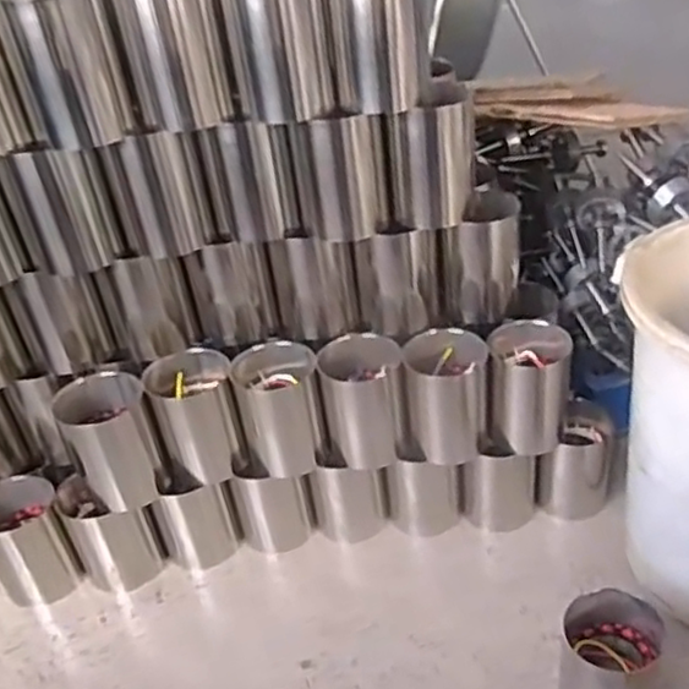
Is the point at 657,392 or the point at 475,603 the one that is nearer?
the point at 657,392

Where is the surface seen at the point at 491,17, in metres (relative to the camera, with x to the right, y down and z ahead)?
(0.347, -0.744, 1.928)

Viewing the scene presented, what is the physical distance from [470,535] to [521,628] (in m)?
0.216

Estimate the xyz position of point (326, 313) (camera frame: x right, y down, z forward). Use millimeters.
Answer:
(-23, -41, 1240)

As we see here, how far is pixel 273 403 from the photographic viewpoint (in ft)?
3.823

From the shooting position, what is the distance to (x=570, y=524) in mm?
1289

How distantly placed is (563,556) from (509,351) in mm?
337

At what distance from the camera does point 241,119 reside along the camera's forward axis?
108.3 cm

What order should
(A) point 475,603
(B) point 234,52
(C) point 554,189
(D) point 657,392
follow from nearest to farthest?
(D) point 657,392
(B) point 234,52
(A) point 475,603
(C) point 554,189

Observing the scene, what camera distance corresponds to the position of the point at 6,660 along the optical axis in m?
1.191

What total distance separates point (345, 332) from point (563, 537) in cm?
48.4

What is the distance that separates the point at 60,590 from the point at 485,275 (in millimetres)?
811

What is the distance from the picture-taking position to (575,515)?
1281 mm

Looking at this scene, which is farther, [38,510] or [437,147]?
[38,510]

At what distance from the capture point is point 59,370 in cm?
122.5

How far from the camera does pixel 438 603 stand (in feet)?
3.804

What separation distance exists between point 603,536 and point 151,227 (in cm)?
82.8

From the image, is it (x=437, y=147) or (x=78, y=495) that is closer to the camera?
(x=437, y=147)

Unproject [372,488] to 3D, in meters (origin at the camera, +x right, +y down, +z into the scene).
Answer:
(0.048, 0.232, 1.271)

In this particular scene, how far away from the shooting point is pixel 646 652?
93.5 cm

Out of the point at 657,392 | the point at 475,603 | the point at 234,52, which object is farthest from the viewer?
the point at 475,603

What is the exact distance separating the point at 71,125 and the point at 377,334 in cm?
48.2

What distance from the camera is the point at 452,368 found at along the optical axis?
1.196 m
